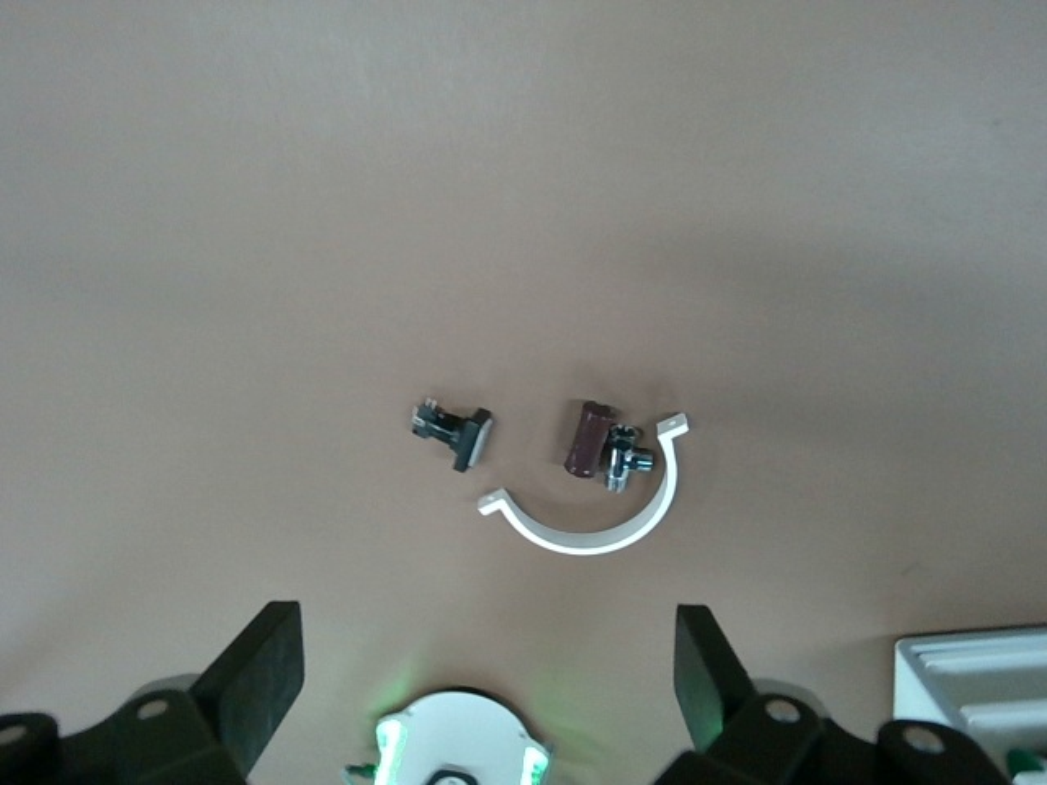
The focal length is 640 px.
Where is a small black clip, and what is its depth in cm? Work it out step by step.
Pixel: (458, 432)
Endpoints: (410, 428), (484, 443)
Apparent size = sqrt((484 - 410)^2 + (443 - 428)^2) = 76 px
Real size: about 6.6 cm
Distance = focal length * real size / apparent size = 640 * 6.6 / 76 = 55.6 cm
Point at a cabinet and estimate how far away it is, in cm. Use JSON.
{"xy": [984, 679], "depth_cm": 58.5}
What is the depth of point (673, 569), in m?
0.60
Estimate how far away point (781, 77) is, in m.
0.44
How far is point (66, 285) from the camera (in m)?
0.54
